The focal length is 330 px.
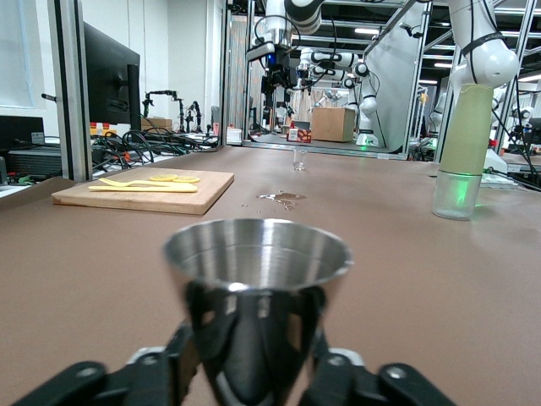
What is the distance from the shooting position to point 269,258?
6.14 inches

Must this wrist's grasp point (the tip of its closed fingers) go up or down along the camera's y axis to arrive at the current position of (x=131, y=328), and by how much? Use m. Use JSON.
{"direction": "down", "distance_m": 0.024}

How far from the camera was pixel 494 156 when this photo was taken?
1021mm

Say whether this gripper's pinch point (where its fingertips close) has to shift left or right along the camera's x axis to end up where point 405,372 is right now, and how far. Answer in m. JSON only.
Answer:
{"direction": "right", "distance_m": 0.053}

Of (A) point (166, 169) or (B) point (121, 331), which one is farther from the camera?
(A) point (166, 169)

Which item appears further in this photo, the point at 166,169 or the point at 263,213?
the point at 166,169

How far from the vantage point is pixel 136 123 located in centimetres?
134.1

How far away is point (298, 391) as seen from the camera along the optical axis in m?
0.185

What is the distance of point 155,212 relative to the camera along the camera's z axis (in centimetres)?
50.3

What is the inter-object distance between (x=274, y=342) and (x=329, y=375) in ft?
0.070

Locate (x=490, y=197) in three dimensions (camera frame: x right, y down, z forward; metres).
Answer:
(0.563, -0.023, 0.842)

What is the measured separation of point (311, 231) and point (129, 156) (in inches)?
40.03

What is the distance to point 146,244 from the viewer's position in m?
0.382

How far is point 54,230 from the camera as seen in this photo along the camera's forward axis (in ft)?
1.322

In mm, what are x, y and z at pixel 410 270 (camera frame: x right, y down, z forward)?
(152, 71, 363)

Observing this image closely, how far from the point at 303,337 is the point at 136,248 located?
1.009 ft

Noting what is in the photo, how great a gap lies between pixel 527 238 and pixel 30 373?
634mm

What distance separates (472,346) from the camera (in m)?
0.238

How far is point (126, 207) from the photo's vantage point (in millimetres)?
507

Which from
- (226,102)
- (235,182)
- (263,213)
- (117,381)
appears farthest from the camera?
(226,102)

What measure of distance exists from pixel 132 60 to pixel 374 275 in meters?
1.470

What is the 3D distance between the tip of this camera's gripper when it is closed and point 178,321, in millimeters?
102

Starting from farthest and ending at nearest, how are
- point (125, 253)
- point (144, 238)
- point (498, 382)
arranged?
point (144, 238)
point (125, 253)
point (498, 382)

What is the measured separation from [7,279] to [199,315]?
0.902 feet

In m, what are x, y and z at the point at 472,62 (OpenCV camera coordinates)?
(0.533, -0.387, 0.870)

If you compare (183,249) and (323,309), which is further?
(183,249)

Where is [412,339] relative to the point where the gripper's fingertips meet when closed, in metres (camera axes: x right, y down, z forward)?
(0.114, 0.037, 0.077)
